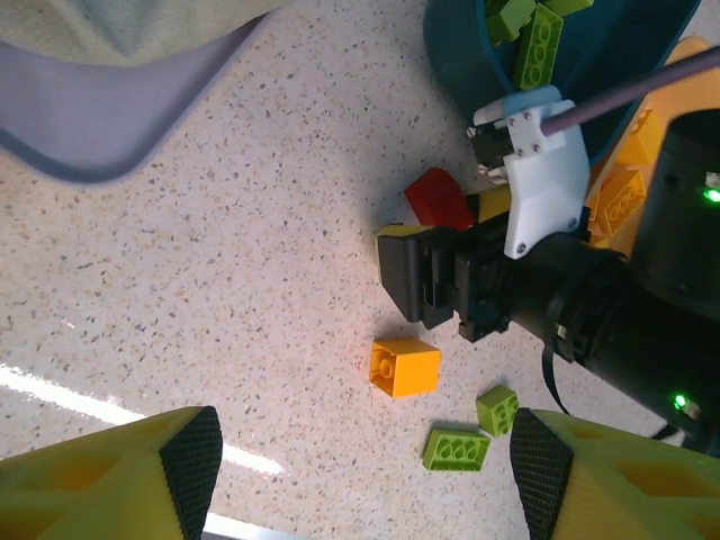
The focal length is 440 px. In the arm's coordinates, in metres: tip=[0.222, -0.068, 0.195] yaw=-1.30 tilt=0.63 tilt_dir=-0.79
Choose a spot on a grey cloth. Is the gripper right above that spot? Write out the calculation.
Grey cloth: pixel (124, 28)
Where the gripper would land: (193, 278)
Error right in the image ≈ -0.027 m
Error up in the image ≈ 0.120 m
Image right, in the arm's axes = (cos(yaw), sin(yaw)) = (cos(-1.30), sin(-1.30)) = (0.267, -0.964)
Image up, in the arm's axes = (-sin(yaw), cos(yaw)) = (0.964, 0.267)
Move = error right × image right + error up × image up = -0.027 × (0.267, -0.964) + 0.120 × (0.964, 0.267) = (0.108, 0.058) m
Goal = tip + move = (0.222, -0.068) + (0.108, 0.058) = (0.330, -0.010) m
Length of the move = √(0.108² + 0.058²) = 0.123 m
Lined up (within 0.02 m)? 0.123 ≥ 0.02, so no
